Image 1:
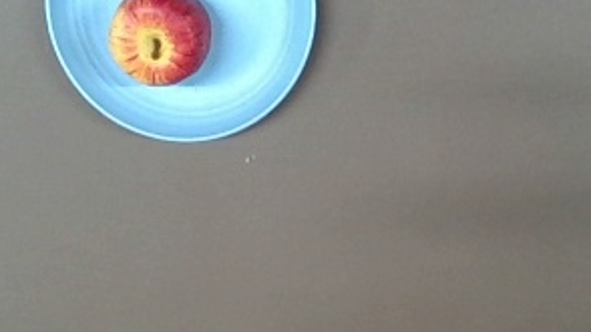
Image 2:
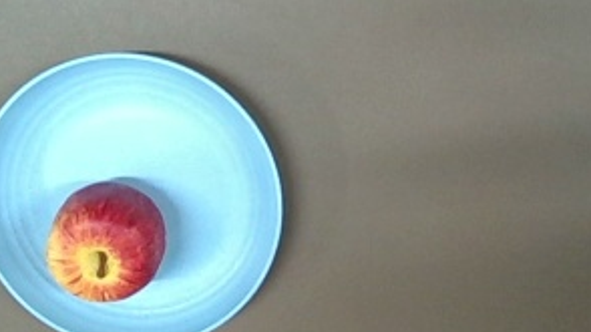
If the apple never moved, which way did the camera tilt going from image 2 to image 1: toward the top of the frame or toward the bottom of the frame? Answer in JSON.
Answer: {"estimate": "toward the bottom of the frame"}
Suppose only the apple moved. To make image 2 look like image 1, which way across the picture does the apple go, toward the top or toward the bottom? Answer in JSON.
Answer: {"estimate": "toward the top"}
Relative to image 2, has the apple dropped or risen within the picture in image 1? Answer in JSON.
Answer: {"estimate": "risen"}
